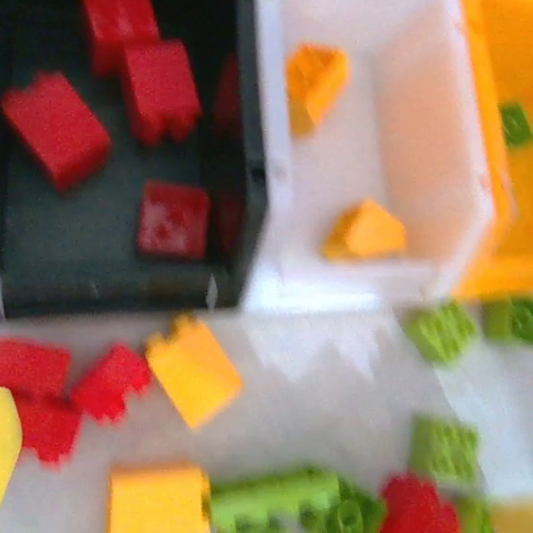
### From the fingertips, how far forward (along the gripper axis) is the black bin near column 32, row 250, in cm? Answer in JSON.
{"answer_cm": 15.3}

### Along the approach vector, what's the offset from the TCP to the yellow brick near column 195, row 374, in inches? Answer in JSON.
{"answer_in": 4.5}

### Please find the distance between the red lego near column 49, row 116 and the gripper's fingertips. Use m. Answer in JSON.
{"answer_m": 0.196}

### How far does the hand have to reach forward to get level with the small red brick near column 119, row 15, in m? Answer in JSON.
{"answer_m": 0.205}

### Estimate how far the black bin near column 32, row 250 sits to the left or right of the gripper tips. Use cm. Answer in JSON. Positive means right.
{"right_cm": -11.8}

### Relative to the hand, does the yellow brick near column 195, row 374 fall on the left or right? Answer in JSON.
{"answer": "left"}

